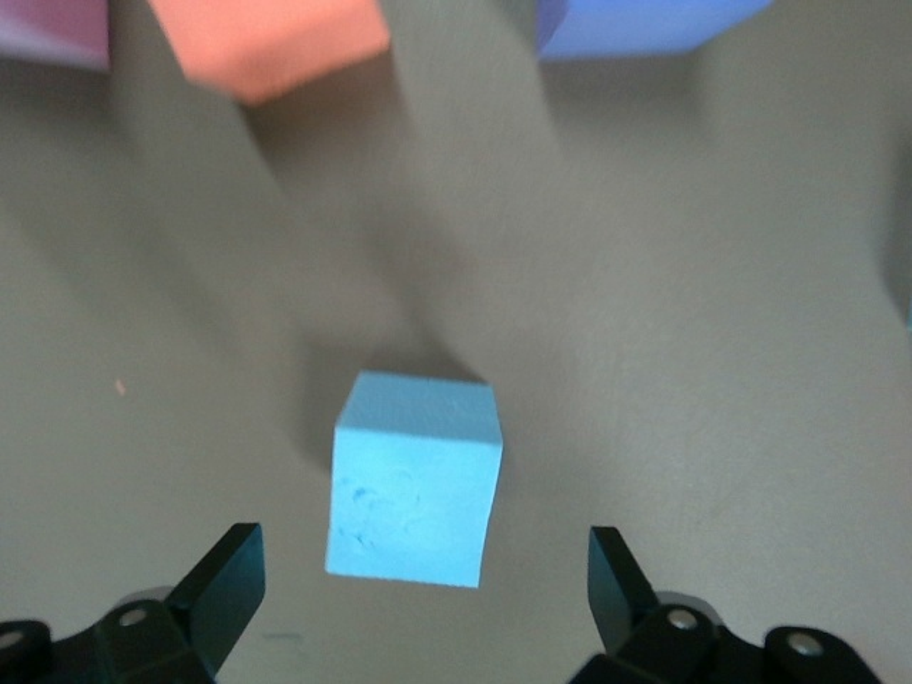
If you cut the photo vertically between the orange block seen at (248,49) and the light blue block seen at (419,442), would the light blue block seen at (419,442) be on the left-hand piece? -> No.
Sliding the orange block seen at (248,49) toward the purple block seen at (54,32)? Push it right or left, as the camera sees it? -> Left.
Suppose something hits the light blue block seen at (419,442) on the side next to the purple block seen at (54,32). Does the light blue block seen at (419,442) move left or right in the image? -> Right.
